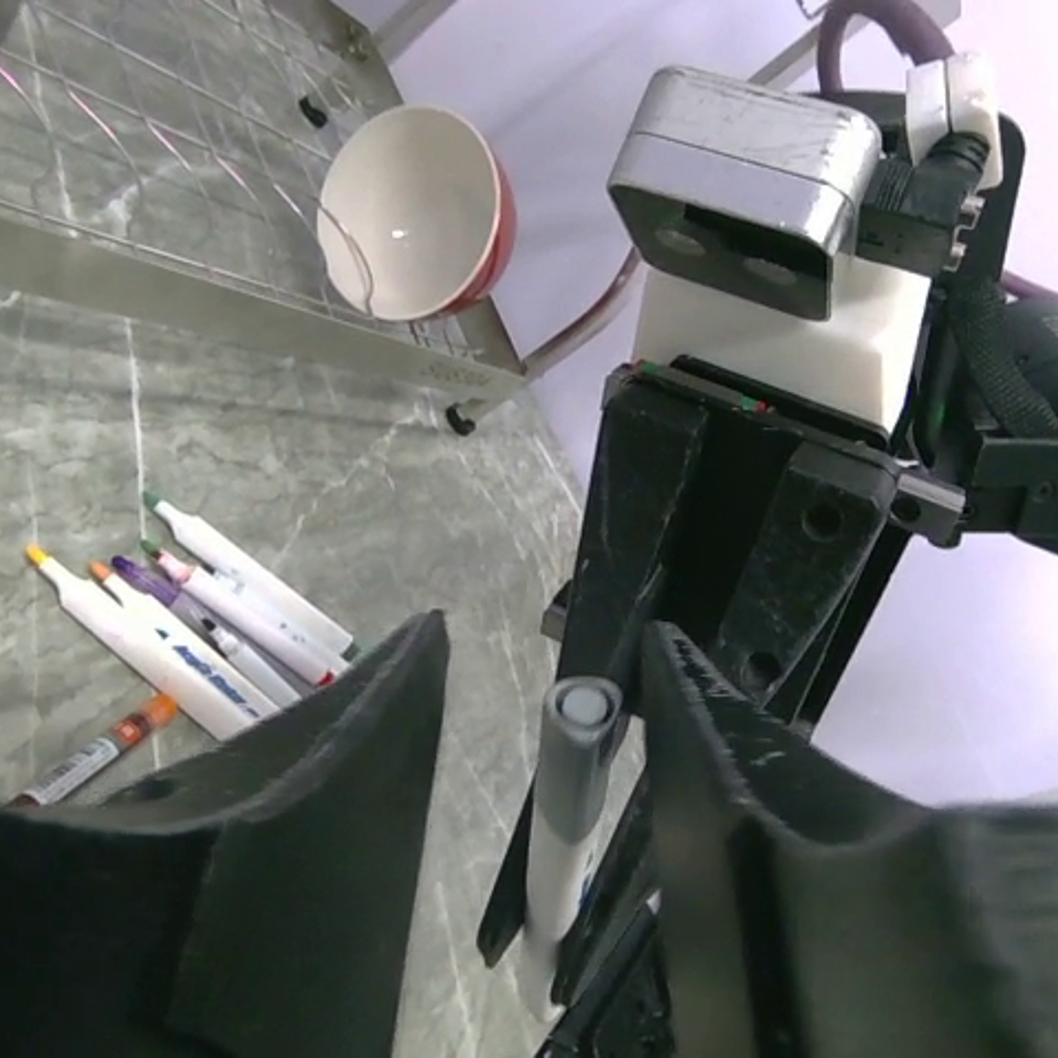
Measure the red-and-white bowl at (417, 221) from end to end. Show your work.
True size ≈ 11.7 cm
Endpoints: (398, 106), (429, 318)
Size in the image = sqrt((429 - 398)^2 + (318 - 106)^2) = 214 px
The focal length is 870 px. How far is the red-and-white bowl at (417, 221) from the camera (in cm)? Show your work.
Depth = focal length * true size / size in the image = 870 * 11.7 / 214 = 47.6 cm
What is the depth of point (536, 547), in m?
0.60
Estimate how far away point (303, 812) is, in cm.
7.1
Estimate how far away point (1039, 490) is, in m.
0.23
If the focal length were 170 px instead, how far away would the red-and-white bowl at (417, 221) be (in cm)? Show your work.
Depth = focal length * true size / size in the image = 170 * 11.7 / 214 = 9.3 cm
